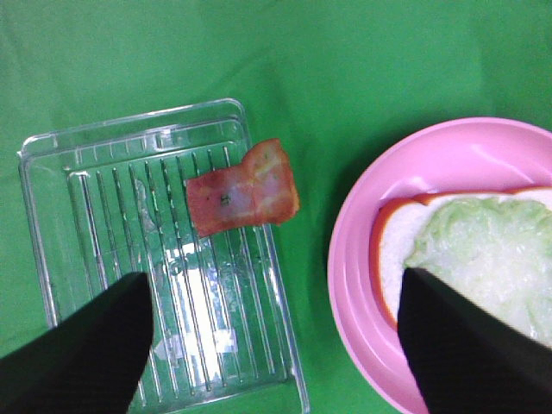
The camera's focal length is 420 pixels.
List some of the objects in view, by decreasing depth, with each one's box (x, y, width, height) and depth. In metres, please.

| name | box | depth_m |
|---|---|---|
| pink plate | [328, 117, 224, 297] | 0.304 |
| clear plastic tray | [19, 99, 291, 314] | 0.295 |
| bread slice | [369, 187, 183, 140] | 0.286 |

